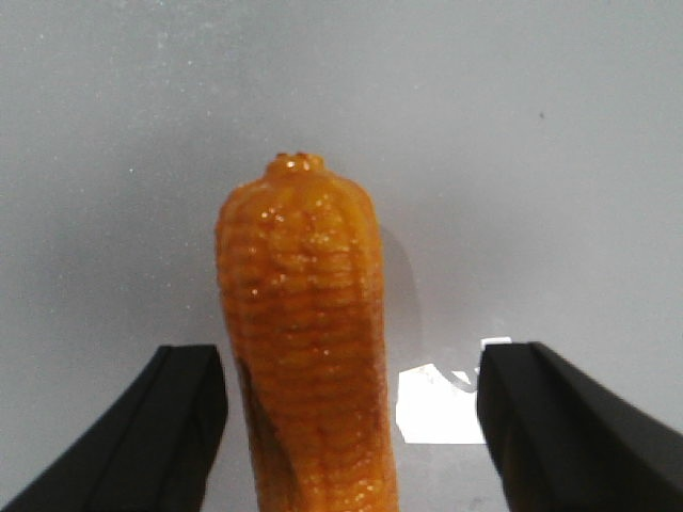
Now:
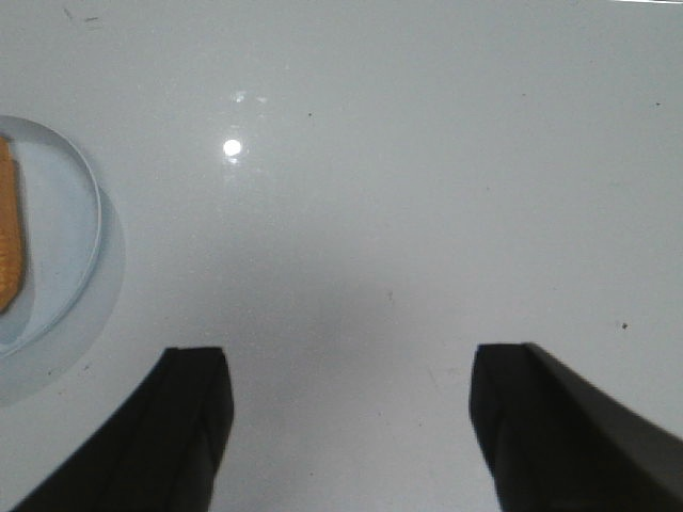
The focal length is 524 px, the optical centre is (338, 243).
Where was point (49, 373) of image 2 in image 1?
out of view
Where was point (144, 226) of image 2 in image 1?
out of view
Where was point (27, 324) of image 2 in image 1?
out of view
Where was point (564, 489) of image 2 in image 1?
on the gripper
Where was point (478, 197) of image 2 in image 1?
[523, 132]
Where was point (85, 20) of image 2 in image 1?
out of view
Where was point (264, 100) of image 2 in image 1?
out of view
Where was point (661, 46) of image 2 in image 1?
out of view
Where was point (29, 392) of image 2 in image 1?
out of view
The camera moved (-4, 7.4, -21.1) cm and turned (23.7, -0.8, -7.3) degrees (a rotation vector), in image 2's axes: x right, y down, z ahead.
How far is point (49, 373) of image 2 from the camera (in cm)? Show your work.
Match in image 1: out of view, so can't triangulate
Depth ≈ 33.6 cm
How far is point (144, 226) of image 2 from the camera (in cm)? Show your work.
Match in image 1: out of view, so can't triangulate
Depth ≈ 36.9 cm
